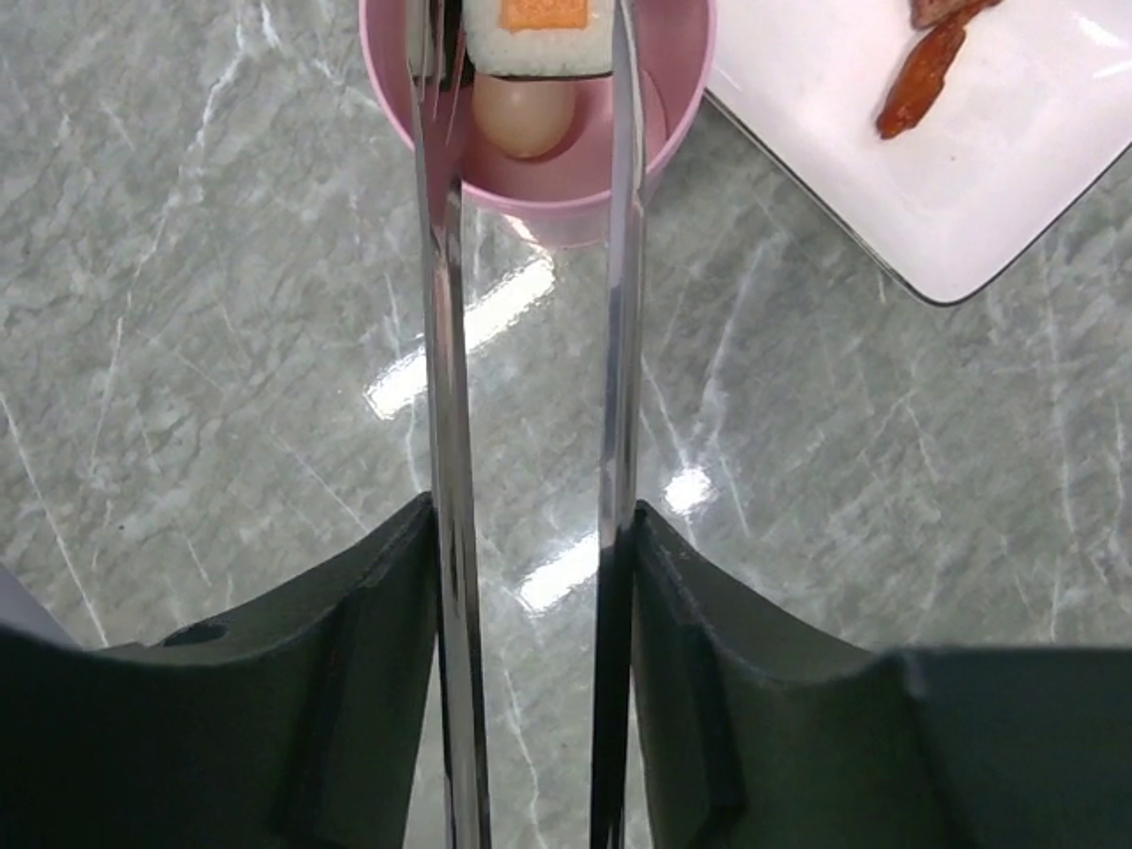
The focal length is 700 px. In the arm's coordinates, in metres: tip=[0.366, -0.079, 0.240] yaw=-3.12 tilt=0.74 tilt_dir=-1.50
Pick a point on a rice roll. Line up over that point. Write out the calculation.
Rice roll: pixel (520, 39)
Going straight down, the gripper lands at: (575, 400)
Error right in the image ~ -0.002 m
Error up in the image ~ 0.090 m
Image right, in the arm's axes = (cos(yaw), sin(yaw)) = (cos(-3.12), sin(-3.12)) = (-1.000, -0.022)
Image up, in the arm's axes = (-sin(yaw), cos(yaw)) = (0.022, -1.000)
Move = error right * image right + error up * image up = -0.002 * (-1.000, -0.022) + 0.090 * (0.022, -1.000) = (0.004, -0.090) m
Target = tip + move = (0.366, -0.079) + (0.004, -0.090) = (0.370, -0.169) m
Length of the move = sqrt(0.004**2 + (-0.090)**2) = 0.090 m
Lined up already (within 0.02 m)? 0.090 >= 0.02, so no
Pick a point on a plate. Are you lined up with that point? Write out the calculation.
Plate: pixel (945, 202)
Going straight down, the gripper lands at: (575, 400)
Error right in the image ~ 0.181 m
Error up in the image ~ 0.102 m
Image right, in the arm's axes = (cos(yaw), sin(yaw)) = (cos(-3.12), sin(-3.12)) = (-1.000, -0.022)
Image up, in the arm's axes = (-sin(yaw), cos(yaw)) = (0.022, -1.000)
Move = error right * image right + error up * image up = 0.181 * (-1.000, -0.022) + 0.102 * (0.022, -1.000) = (-0.179, -0.106) m
Target = tip + move = (0.366, -0.079) + (-0.179, -0.106) = (0.187, -0.185) m
Length of the move = sqrt((-0.179)**2 + (-0.106)**2) = 0.208 m
Lined up (within 0.02 m)? 0.208 >= 0.02, so no
